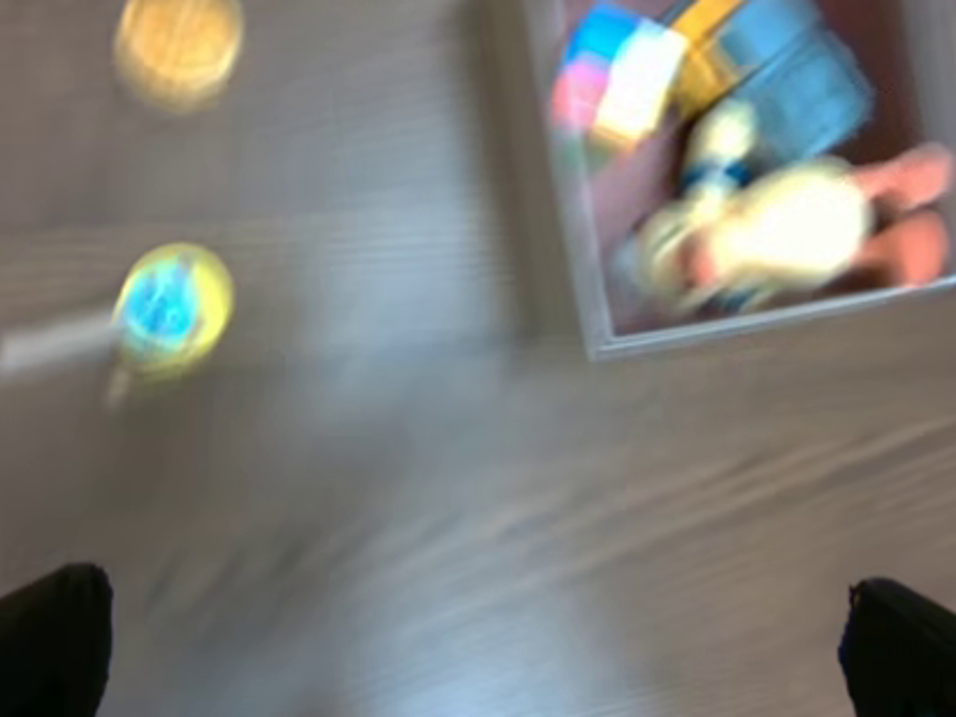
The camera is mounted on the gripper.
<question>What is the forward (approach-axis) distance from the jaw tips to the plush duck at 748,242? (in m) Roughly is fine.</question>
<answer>~0.27 m</answer>
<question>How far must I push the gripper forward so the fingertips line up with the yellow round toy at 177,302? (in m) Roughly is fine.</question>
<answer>~0.24 m</answer>
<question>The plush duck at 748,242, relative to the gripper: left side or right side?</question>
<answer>Right</answer>
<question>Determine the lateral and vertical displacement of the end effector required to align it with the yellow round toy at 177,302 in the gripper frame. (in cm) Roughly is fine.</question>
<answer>Left 14 cm and down 6 cm</answer>
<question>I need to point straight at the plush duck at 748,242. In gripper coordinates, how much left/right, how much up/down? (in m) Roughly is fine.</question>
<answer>Right 0.13 m and down 0.04 m</answer>
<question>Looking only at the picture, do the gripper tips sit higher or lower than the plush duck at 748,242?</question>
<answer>Lower</answer>
